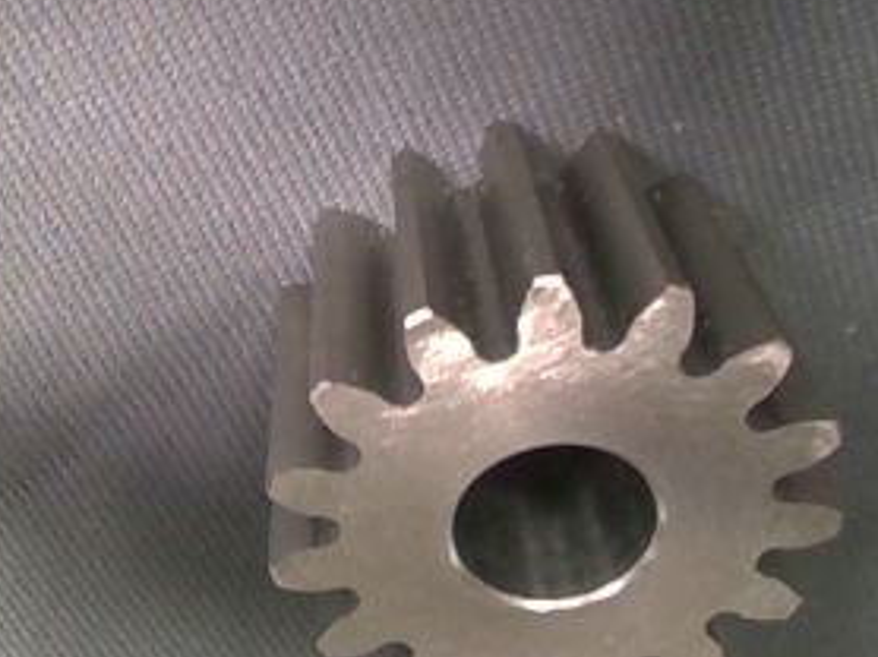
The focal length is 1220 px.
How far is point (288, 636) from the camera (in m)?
0.123
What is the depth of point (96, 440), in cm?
11.2
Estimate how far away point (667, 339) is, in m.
0.080
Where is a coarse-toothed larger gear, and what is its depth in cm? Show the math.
Location: (557, 525)
Edge pixels: (273, 423), (832, 423)
Apparent size = 832 - 273 = 559 px
Real size ≈ 4.0 cm
Distance = focal length · real size / apparent size = 1220 · 4.0 / 559 = 8.7 cm
